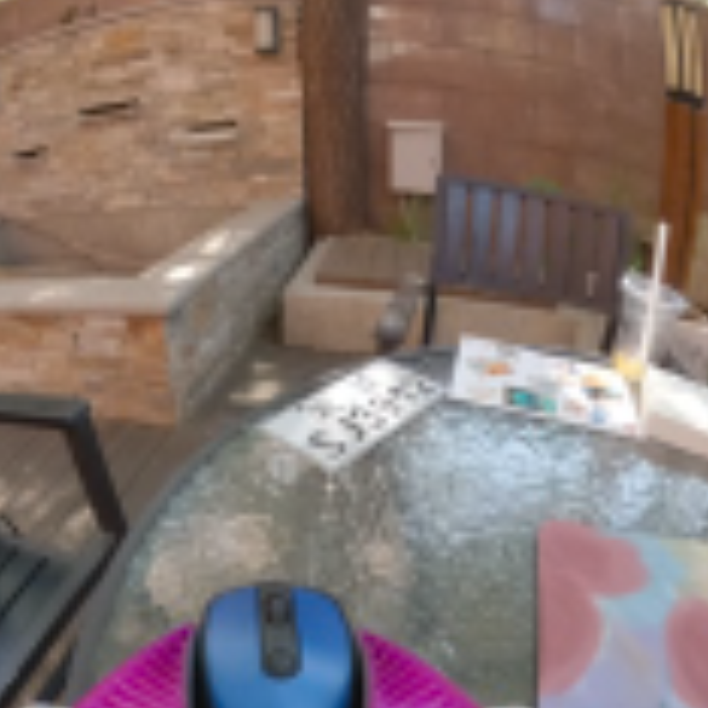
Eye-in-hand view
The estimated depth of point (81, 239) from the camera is 3.43 meters.
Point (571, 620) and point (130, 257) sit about 3.68 meters from each other.
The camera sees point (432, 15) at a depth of 2.77 meters.
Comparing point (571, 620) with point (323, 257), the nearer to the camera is point (571, 620).
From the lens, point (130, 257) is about 3.44 meters away.
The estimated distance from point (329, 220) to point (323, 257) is 0.59 meters.
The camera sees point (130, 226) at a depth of 3.36 meters.
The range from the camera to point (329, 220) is 3.11 meters.
